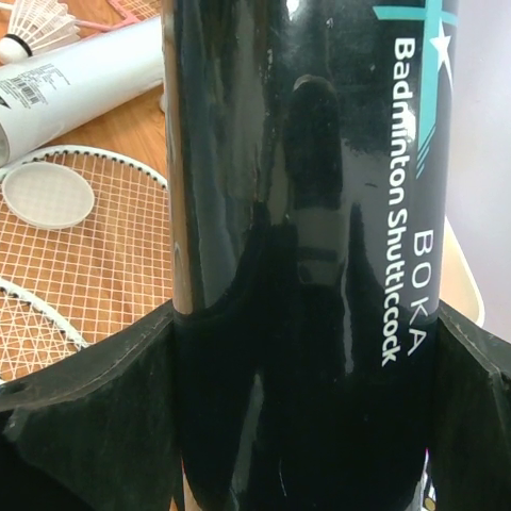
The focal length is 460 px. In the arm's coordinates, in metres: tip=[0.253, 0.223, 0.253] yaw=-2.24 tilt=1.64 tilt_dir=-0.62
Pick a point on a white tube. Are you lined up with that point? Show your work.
White tube: at (6, 109)
Where the gripper would land if lowered straight down: (79, 490)
Offset right in the image ≈ -0.149 m
Offset up in the image ≈ 0.219 m
Image right, in the arm's axes = (cos(yaw), sin(yaw)) = (cos(-2.24), sin(-2.24)) = (-0.620, -0.784)
Image up, in the arm's axes = (-sin(yaw), cos(yaw)) = (0.784, -0.620)
Move = offset right × image right + offset up × image up = -0.149 × (-0.620, -0.784) + 0.219 × (0.784, -0.620) = (0.264, -0.019) m
Goal = tip + move = (0.253, 0.223) + (0.264, -0.019) = (0.517, 0.204) m
Length of the move = √(0.264² + (-0.019)²) = 0.265 m
Lined up (within 0.02 m)? 0.265 ≥ 0.02, so no
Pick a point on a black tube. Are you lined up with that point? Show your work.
Black tube: at (311, 80)
Where the gripper would land if lowered straight down: (79, 490)
Offset right in the image ≈ -0.043 m, ignoring height (the point only appears right of the landing spot because of the viewpoint)
Offset up in the image ≈ -0.014 m, ignoring height (the point only appears above the landing spot because of the viewpoint)
Image right, in the arm's axes = (cos(yaw), sin(yaw)) = (cos(-2.24), sin(-2.24)) = (-0.620, -0.784)
Image up, in the arm's axes = (-sin(yaw), cos(yaw)) = (0.784, -0.620)
Move = offset right × image right + offset up × image up = -0.043 × (-0.620, -0.784) + (-0.014) × (0.784, -0.620) = (0.016, 0.042) m
Goal = tip + move = (0.253, 0.223) + (0.016, 0.042) = (0.269, 0.265) m
Length of the move = √(0.016² + 0.042²) = 0.045 m
Lined up (within 0.02 m)? 0.045 ≥ 0.02, so no
